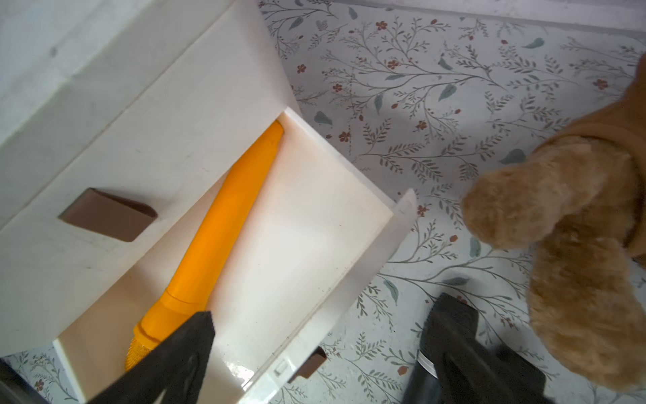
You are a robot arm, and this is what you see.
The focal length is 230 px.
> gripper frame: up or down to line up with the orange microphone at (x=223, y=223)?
down
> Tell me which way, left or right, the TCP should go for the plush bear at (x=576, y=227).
right
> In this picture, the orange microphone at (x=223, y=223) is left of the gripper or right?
left
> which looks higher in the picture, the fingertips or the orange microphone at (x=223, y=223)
the orange microphone at (x=223, y=223)
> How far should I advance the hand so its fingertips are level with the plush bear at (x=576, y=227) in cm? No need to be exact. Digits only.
11
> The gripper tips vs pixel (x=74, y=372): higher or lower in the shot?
higher
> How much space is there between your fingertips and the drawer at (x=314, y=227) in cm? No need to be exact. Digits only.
13
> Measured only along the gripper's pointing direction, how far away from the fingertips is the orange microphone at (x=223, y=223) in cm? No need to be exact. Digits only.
11
